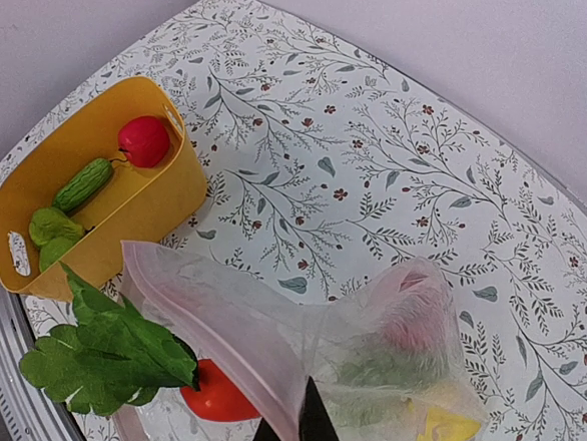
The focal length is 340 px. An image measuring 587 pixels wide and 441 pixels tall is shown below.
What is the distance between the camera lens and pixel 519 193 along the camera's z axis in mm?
387

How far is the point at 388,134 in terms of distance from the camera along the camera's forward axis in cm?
45.0

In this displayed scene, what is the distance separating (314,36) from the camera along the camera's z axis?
56.0 cm

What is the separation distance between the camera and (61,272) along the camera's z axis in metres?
0.321

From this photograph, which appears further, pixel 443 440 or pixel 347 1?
pixel 347 1

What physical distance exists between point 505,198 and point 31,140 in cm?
88.4

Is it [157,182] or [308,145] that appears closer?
[157,182]

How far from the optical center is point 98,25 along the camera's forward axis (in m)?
0.607

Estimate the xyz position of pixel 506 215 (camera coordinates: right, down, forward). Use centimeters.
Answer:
(27.2, -0.5, 37.8)

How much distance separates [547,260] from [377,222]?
0.231 meters

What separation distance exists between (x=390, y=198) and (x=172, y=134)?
1.045 ft

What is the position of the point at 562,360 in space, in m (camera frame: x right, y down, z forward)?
(0.319, 0.168, 0.295)

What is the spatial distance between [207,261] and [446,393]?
0.284 metres

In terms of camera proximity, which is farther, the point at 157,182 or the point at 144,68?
the point at 144,68

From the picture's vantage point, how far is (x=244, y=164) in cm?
46.2

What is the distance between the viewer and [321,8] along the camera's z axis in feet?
1.768

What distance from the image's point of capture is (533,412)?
279 millimetres
